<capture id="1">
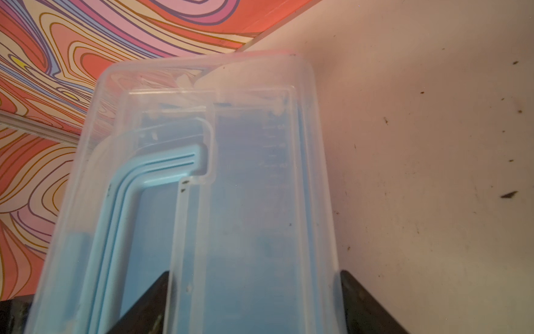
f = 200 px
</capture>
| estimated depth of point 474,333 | 13.3 cm |
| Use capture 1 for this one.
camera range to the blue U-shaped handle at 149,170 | 10.5 cm |
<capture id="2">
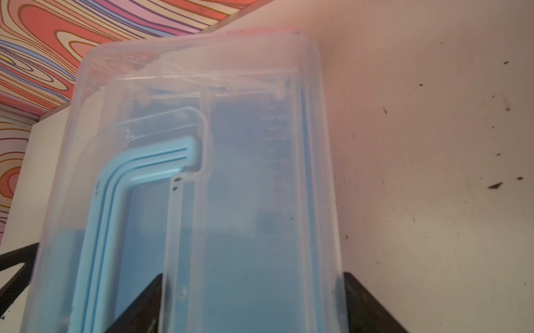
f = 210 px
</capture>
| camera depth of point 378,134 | 19.8 cm |
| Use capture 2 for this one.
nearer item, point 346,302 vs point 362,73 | Point 346,302 |
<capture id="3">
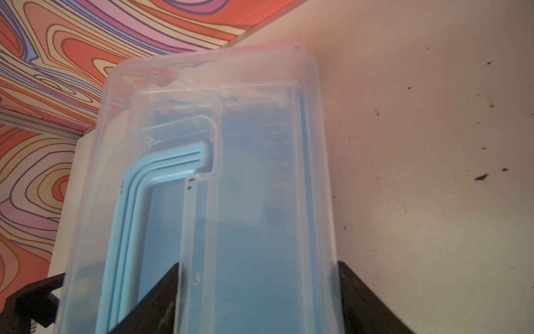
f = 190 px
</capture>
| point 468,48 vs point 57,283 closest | Point 468,48 |
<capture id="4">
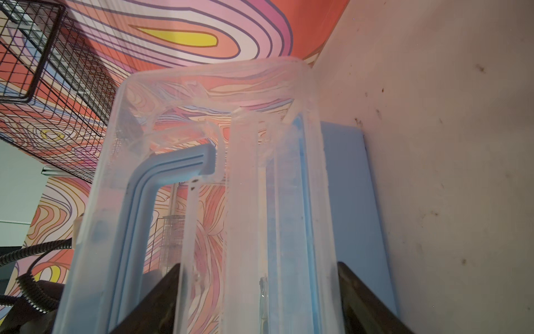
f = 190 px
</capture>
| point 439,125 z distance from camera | 13.3 cm |
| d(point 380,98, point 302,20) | 20.4 cm |
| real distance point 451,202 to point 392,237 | 5.3 cm |
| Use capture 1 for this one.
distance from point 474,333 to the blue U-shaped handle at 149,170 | 21.2 cm |
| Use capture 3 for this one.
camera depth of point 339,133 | 20.1 cm |
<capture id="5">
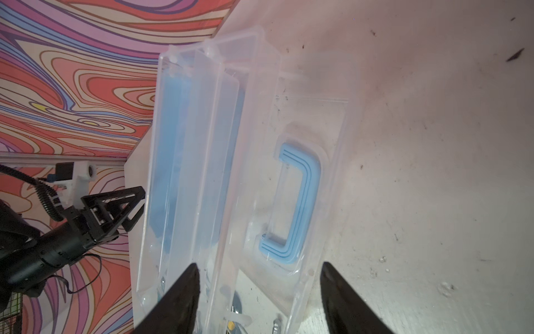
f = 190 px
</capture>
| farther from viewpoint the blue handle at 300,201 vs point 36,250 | Point 36,250 |
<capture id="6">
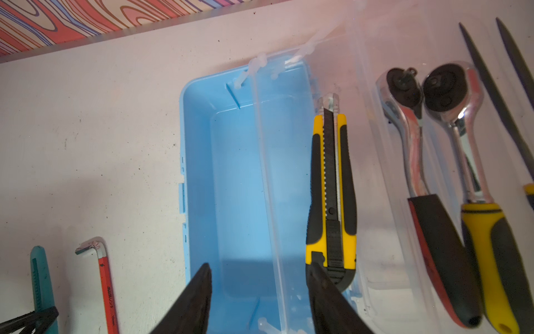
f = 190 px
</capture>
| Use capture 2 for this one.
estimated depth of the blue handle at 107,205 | 9.8 cm |
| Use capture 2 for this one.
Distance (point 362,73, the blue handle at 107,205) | 23.3 cm |
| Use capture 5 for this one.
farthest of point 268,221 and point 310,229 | Point 268,221 |
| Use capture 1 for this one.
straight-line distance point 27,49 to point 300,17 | 55.1 cm |
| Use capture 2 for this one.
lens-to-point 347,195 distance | 19.7 cm |
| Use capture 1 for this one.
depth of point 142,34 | 35.7 cm |
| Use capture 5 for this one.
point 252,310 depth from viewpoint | 26.1 cm |
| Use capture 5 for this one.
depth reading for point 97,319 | 65.5 cm |
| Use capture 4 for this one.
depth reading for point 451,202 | 12.2 cm |
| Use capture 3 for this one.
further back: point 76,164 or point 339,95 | Point 76,164 |
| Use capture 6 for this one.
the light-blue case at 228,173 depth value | 27.5 cm |
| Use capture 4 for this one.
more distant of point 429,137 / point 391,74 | Point 391,74 |
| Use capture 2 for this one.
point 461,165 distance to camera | 17.1 cm |
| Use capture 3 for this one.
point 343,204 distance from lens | 18.5 cm |
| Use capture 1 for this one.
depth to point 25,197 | 59.5 cm |
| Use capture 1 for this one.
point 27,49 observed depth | 38.2 cm |
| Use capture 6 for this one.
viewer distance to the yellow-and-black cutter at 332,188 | 15.7 cm |
